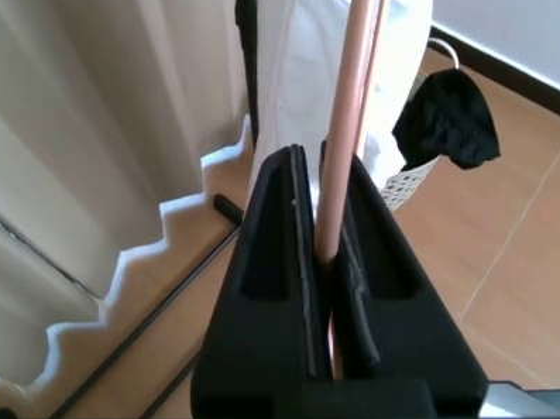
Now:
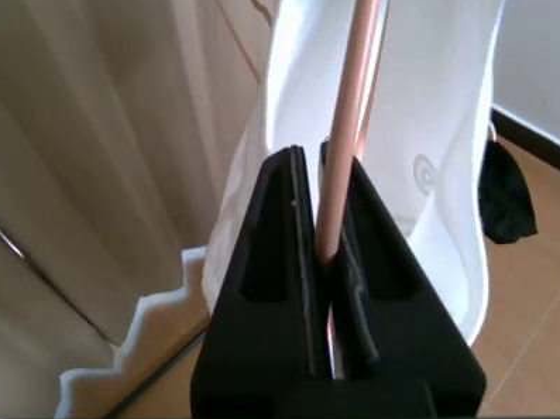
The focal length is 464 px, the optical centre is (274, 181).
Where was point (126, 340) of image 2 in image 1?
[109, 293]
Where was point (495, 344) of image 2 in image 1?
[465, 263]
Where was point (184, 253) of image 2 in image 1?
[161, 206]
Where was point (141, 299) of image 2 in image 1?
[122, 254]
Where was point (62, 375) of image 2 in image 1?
[49, 329]
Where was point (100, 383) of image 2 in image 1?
[87, 334]
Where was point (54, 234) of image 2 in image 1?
[23, 194]
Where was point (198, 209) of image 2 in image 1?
[168, 159]
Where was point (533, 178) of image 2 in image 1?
[495, 103]
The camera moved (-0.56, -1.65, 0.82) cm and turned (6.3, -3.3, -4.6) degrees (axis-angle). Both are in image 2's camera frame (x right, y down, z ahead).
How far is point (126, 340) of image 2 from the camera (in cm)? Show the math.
In image 1: (109, 293)
Lens distortion: small
Without the rotation = (109, 293) rotated by (-6.3, 3.3, 4.6) degrees = (123, 333)
Shift in y = 333 - 340 = -7 px, too small to triangulate
Depth by eye ≈ 126.2 cm
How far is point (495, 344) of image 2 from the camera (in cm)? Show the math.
In image 1: (465, 263)
Lens distortion: small
Without the rotation = (465, 263) rotated by (-6.3, 3.3, 4.6) degrees = (493, 337)
Shift in y = 337 - 344 = -7 px, too small to triangulate
Depth by eye ≈ 123.1 cm
